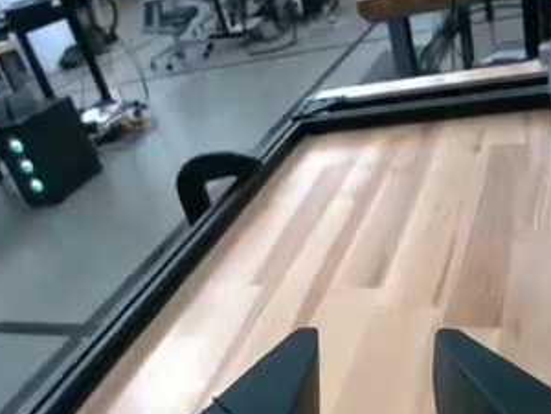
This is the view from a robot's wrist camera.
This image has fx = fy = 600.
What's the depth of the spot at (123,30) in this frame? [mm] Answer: 6385
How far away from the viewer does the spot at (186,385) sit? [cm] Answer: 40.3
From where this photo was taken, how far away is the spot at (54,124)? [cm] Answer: 382.1
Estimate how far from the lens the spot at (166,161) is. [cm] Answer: 397.3
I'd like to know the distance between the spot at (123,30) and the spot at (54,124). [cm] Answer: 287.3
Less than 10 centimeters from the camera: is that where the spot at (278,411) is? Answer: yes
